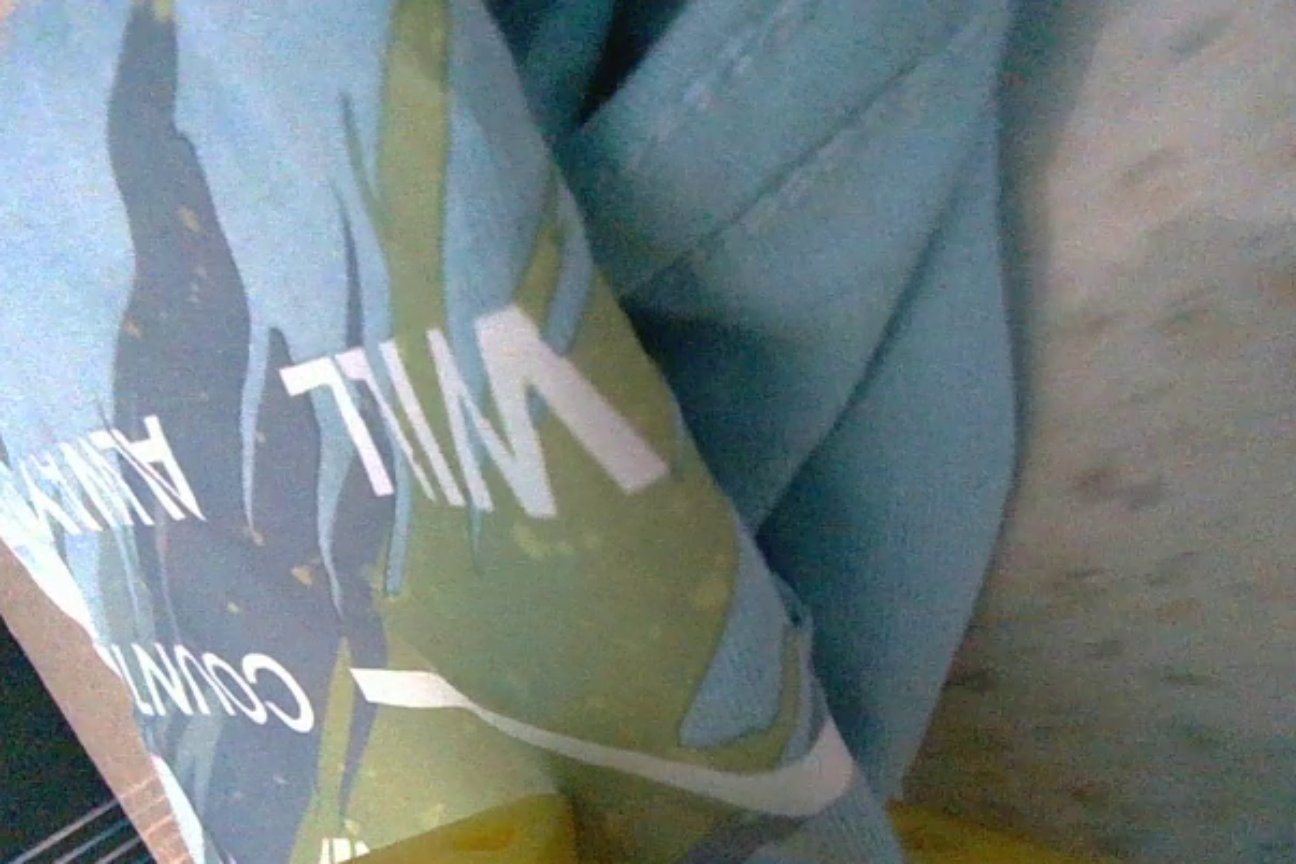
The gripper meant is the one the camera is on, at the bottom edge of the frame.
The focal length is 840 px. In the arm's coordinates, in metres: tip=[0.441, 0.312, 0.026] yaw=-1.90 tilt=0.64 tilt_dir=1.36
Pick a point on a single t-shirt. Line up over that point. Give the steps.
Single t-shirt: at (433, 428)
Where the gripper would land: (703, 834)
Offset right in the image ≈ -0.020 m
Offset up in the image ≈ 0.048 m
Image right, in the arm's axes = (cos(yaw), sin(yaw)) = (cos(-1.90), sin(-1.90)) = (-0.323, -0.946)
Image up, in the arm's axes = (-sin(yaw), cos(yaw)) = (0.946, -0.323)
Move = offset right × image right + offset up × image up = -0.020 × (-0.323, -0.946) + 0.048 × (0.946, -0.323) = (0.052, 0.003) m
Target = tip + move = (0.441, 0.312) + (0.052, 0.003) = (0.493, 0.315) m
Length of the move = √(0.052² + 0.003²) = 0.052 m
Lined up already (within 0.02 m)? 0.052 ≥ 0.02, so no
